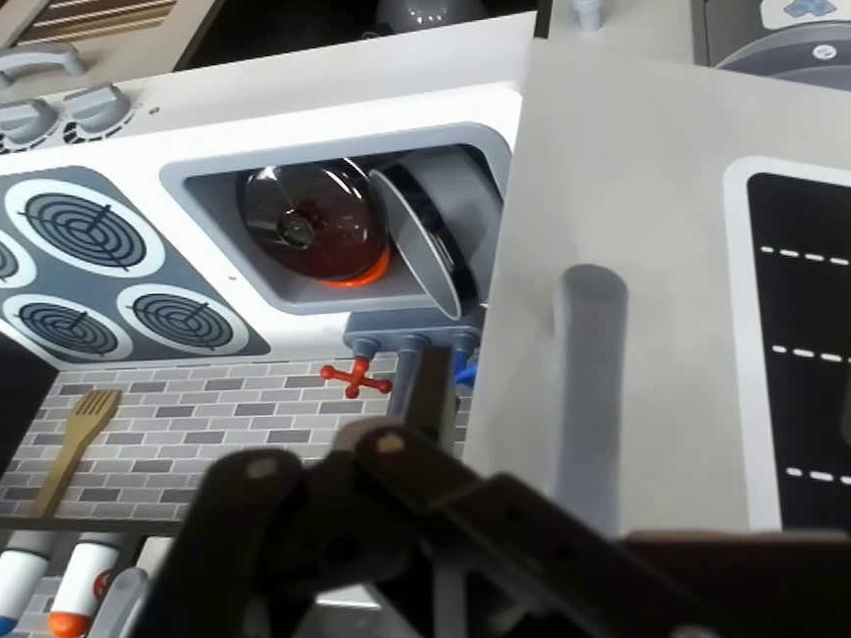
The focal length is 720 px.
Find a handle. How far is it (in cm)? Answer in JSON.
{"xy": [590, 392], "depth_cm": 17.2}
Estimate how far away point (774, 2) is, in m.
0.381
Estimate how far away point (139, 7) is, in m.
0.671
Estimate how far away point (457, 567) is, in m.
0.094
